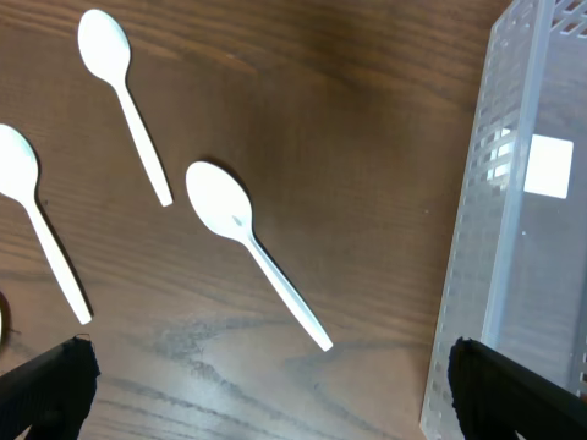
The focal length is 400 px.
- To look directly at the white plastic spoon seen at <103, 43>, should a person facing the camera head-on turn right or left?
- Right.
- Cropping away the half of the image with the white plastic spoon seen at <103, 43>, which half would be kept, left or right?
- Right.
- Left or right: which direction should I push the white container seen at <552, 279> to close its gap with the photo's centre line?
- Left.
